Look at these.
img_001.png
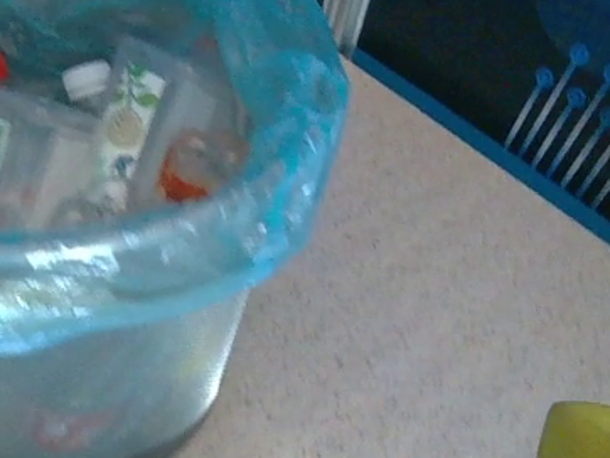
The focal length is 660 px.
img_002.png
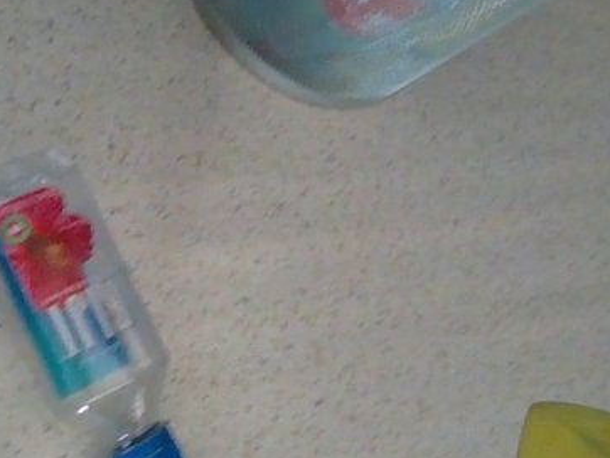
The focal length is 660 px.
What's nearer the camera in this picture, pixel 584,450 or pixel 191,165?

Going with pixel 584,450.

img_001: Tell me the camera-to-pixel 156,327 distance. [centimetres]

Roughly 28.3 centimetres.

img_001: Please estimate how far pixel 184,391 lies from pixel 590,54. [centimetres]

The distance is about 50.9 centimetres.

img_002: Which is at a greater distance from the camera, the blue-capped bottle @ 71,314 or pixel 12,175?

I'd go with pixel 12,175.

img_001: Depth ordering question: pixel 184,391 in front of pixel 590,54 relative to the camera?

Yes

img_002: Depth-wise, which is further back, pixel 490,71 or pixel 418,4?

Pixel 490,71 is more distant.

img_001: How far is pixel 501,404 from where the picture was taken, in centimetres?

The depth is 52.9 centimetres.

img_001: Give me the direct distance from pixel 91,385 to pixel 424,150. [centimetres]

The distance is about 49.6 centimetres.

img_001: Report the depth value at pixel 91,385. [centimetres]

I'd estimate 30.2 centimetres.

